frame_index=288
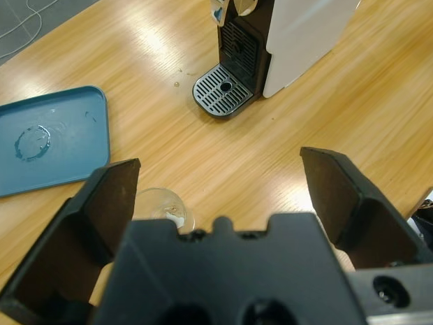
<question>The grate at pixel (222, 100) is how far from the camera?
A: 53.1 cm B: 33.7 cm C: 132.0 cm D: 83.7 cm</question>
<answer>B: 33.7 cm</answer>
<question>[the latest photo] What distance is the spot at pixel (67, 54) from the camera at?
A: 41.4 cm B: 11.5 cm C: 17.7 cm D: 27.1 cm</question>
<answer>A: 41.4 cm</answer>
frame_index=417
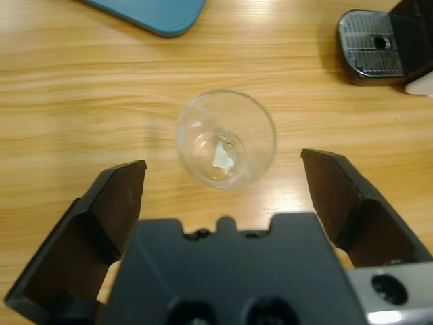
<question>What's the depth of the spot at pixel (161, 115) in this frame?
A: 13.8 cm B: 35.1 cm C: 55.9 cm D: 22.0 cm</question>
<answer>D: 22.0 cm</answer>
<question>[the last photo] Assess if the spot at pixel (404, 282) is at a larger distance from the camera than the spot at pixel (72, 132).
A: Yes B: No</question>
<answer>B: No</answer>
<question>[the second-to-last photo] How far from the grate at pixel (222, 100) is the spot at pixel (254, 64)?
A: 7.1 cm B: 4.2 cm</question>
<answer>A: 7.1 cm</answer>
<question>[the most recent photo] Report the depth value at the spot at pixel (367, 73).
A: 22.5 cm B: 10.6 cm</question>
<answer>A: 22.5 cm</answer>
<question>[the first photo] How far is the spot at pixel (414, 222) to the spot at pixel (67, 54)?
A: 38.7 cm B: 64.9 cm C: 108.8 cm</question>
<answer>B: 64.9 cm</answer>
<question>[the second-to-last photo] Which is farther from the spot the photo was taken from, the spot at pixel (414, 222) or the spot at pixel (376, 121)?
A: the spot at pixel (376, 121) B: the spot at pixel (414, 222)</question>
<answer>A: the spot at pixel (376, 121)</answer>
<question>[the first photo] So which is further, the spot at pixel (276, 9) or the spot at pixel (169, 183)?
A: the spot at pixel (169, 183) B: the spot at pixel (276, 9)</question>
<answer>A: the spot at pixel (169, 183)</answer>
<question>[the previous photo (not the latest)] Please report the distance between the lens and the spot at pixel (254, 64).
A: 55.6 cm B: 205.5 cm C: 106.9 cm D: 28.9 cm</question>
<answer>D: 28.9 cm</answer>
